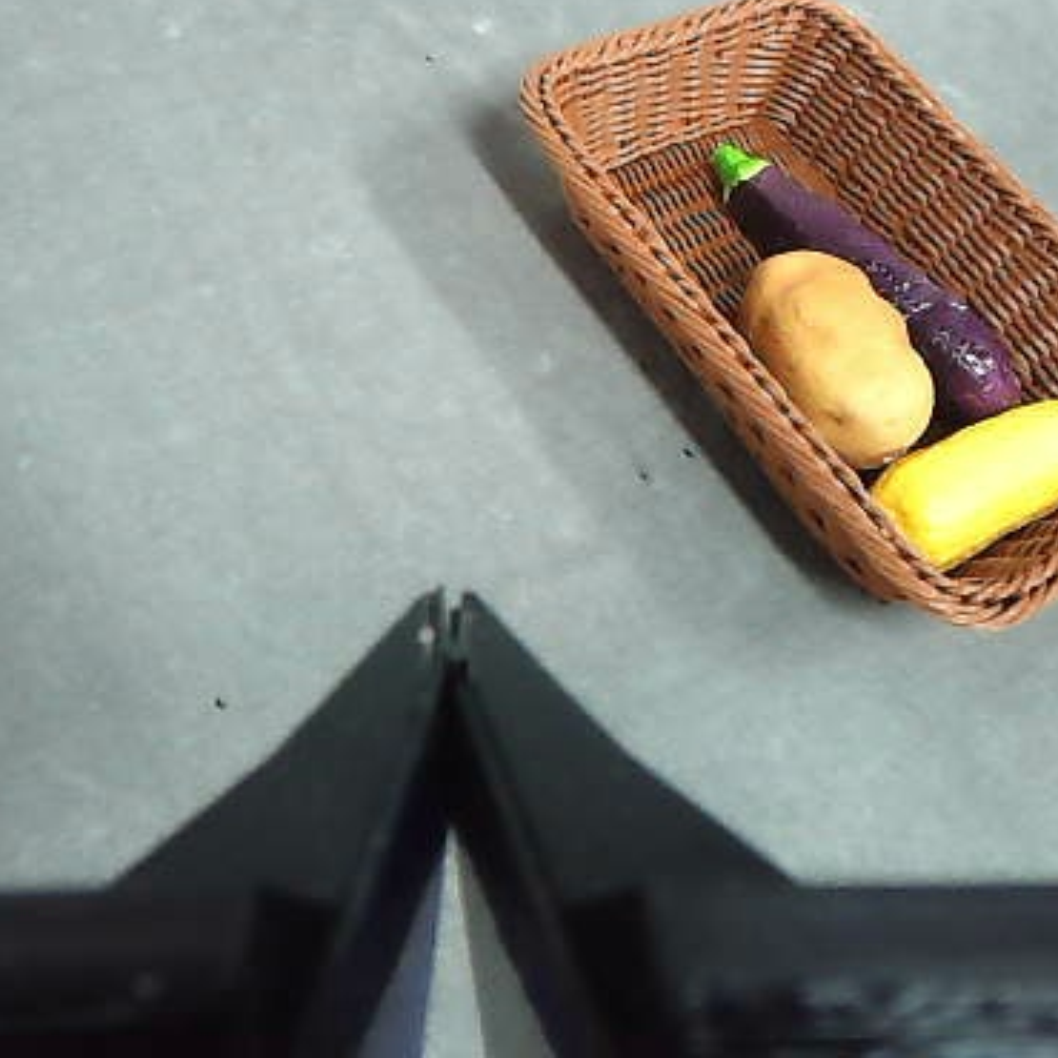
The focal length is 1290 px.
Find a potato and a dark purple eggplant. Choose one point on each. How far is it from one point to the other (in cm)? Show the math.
Potato: at (822, 330), depth ≈ 50.4 cm
Dark purple eggplant: at (784, 215), depth ≈ 56.8 cm
Offset in the image plane ≈ 5.2 cm
Depth offset = 56.8 - 50.4 = 6.4 cm
Straight-line distance = √(offset in the image plane² + depth offset²) = √(5.2² + 6.4²) = 8.2 cm
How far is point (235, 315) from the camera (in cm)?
52.5
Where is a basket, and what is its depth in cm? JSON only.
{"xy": [633, 107], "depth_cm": 59.0}
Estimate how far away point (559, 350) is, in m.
0.549
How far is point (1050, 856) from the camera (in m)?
0.466
